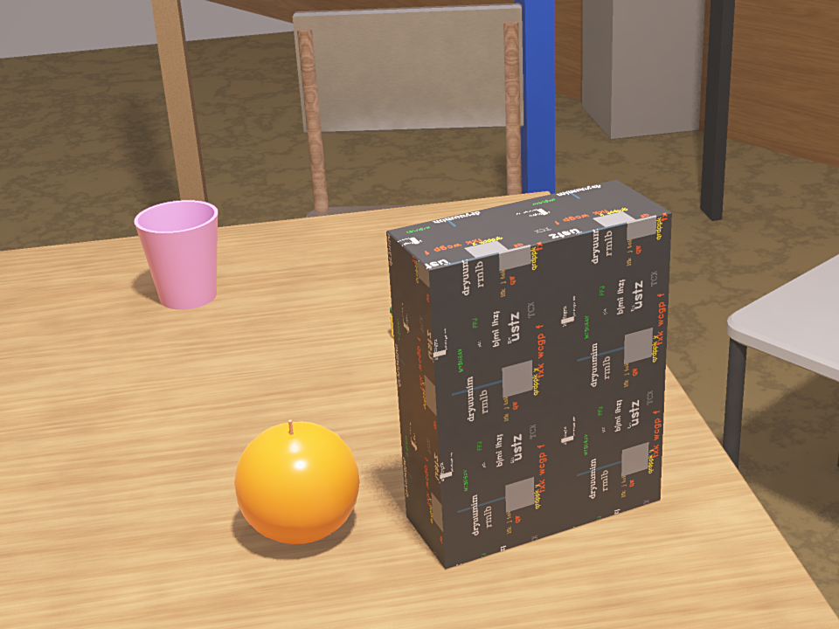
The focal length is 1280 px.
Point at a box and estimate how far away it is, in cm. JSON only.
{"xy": [530, 366], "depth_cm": 78.8}
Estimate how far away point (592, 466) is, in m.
0.84
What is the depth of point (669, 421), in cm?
97.1
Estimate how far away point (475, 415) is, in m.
0.79
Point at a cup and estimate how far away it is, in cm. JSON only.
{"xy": [181, 252], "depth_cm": 114.8}
